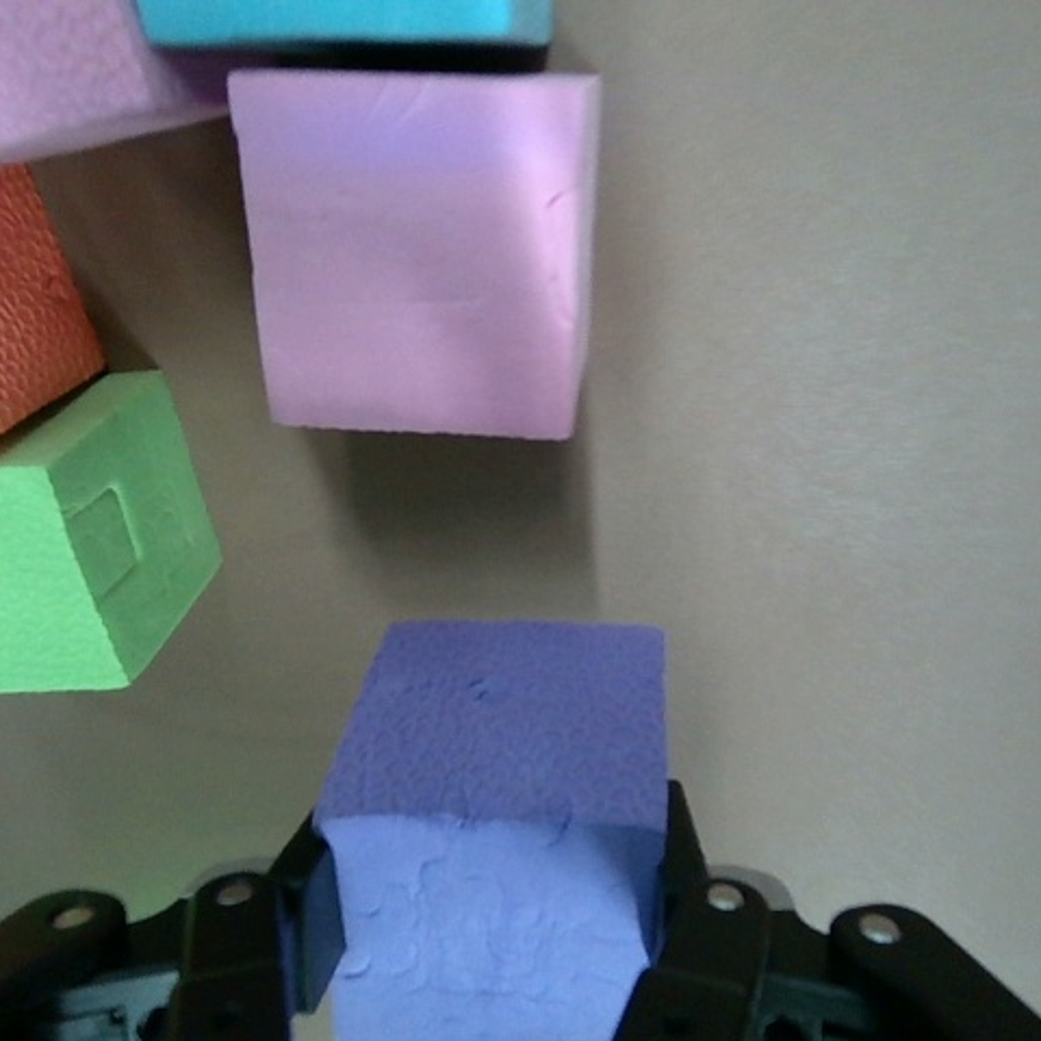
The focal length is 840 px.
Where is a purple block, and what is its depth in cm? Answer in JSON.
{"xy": [428, 261], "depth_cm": 14.8}
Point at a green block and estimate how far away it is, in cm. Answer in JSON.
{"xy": [22, 545], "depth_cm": 18.5}
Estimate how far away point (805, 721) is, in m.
0.262
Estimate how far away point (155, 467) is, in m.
0.219
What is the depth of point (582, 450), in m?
0.225
